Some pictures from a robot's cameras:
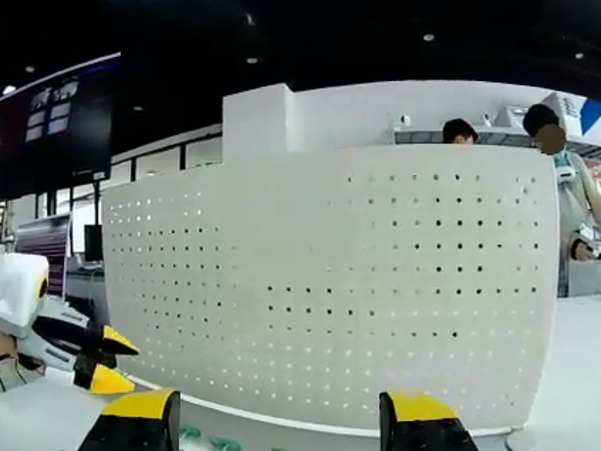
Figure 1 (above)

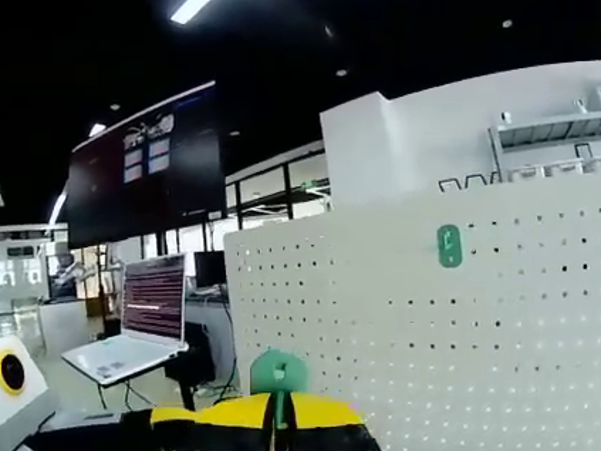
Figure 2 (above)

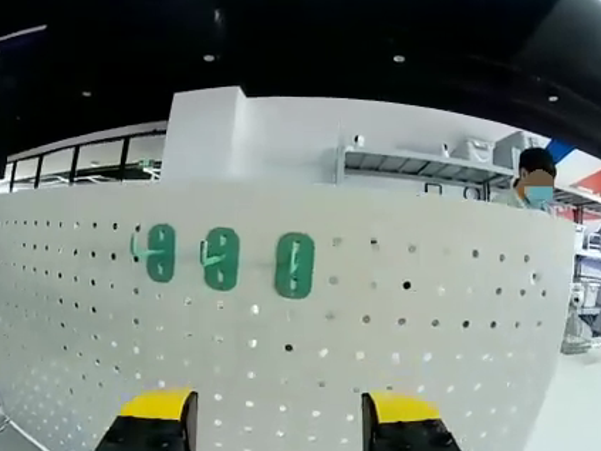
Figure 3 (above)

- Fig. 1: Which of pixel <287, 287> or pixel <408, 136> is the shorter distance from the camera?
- Pixel <287, 287>
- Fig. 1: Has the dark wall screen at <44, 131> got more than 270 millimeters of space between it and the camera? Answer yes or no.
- Yes
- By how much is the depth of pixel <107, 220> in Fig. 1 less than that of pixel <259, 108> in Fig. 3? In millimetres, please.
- 2415 millimeters
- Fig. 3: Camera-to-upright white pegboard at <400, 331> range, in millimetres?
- About 193 millimeters
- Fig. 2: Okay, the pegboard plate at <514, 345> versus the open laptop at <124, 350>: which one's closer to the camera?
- The pegboard plate
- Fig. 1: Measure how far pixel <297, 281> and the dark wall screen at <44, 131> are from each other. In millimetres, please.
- About 761 millimeters
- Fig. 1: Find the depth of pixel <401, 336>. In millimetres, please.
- About 324 millimeters
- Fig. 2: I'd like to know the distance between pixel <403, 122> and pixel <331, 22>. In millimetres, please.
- About 1243 millimeters
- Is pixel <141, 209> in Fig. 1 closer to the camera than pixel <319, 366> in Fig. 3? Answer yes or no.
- No
